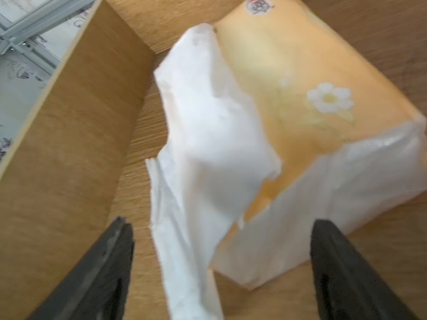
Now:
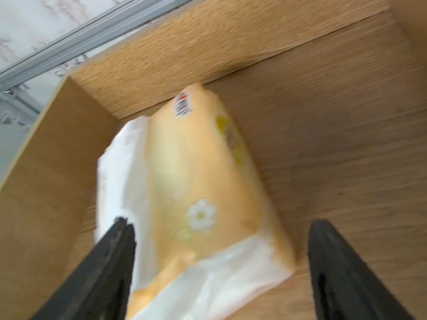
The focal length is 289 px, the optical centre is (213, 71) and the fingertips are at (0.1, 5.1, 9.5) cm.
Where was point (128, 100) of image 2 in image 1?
[169, 30]
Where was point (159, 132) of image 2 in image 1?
[233, 33]
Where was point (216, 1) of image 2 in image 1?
out of view
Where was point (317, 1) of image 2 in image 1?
out of view
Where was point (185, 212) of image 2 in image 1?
[303, 97]
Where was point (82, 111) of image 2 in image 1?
[119, 38]
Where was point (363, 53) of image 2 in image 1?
out of view
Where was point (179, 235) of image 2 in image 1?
[302, 120]
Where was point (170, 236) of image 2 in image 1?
[288, 123]
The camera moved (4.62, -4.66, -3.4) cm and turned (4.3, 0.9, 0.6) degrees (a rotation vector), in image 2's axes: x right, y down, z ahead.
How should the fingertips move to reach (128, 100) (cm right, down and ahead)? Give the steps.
Match in image 1: (169, 30)
Lens distortion: small, but non-square pixels can throw off triangulation
Estimated depth ~ 32.2 cm
Right of the camera ~ -9.5 cm
Down from the camera ~ 3.0 cm
Offset = (right, down, depth) - fingertips = (-9.5, 3.0, 32.2) - (0.1, 5.1, 9.5) = (-9.6, -2.1, 22.7) cm
Between the fingers? no
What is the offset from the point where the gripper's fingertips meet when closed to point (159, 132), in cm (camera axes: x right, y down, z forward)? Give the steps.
Match in image 1: (233, 33)
Lens distortion: small, but non-square pixels can throw off triangulation
Estimated depth ~ 19.9 cm
Right of the camera ~ -3.7 cm
Down from the camera ~ 3.9 cm
Offset = (right, down, depth) - fingertips = (-3.7, 3.9, 19.9) - (0.1, 5.1, 9.5) = (-3.8, -1.2, 10.4) cm
Between the fingers? no
